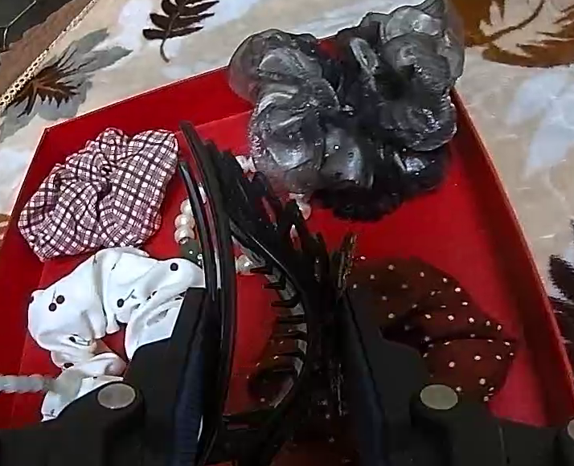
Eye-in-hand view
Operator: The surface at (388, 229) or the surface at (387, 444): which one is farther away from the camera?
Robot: That's the surface at (388, 229).
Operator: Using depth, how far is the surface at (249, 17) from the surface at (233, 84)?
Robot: Just about 163mm.
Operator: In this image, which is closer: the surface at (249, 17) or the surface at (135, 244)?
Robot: Should be the surface at (135, 244).
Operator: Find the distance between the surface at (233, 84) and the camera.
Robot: About 217mm.
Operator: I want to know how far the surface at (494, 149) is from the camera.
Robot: Around 214mm.
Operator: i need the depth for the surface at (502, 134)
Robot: Roughly 217mm.
